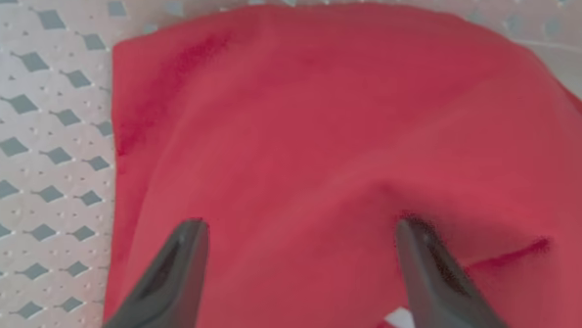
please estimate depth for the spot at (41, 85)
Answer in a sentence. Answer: Seen from the camera, the spot at (41, 85) lies at a depth of 142 millimetres.
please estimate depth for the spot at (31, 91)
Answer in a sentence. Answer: Seen from the camera, the spot at (31, 91) lies at a depth of 140 millimetres.
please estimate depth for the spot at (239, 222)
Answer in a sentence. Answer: Seen from the camera, the spot at (239, 222) lies at a depth of 136 millimetres.
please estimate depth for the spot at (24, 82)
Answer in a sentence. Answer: Seen from the camera, the spot at (24, 82) lies at a depth of 137 millimetres.
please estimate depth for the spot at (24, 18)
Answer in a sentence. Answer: Seen from the camera, the spot at (24, 18) lies at a depth of 126 millimetres.
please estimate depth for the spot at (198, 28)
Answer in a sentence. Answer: Seen from the camera, the spot at (198, 28) lies at a depth of 145 millimetres.
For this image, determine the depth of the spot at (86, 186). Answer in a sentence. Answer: The spot at (86, 186) lies at roughly 168 millimetres from the camera.
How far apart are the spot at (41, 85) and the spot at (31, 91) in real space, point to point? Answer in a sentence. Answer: The vector from the spot at (41, 85) to the spot at (31, 91) has a length of 3 millimetres.
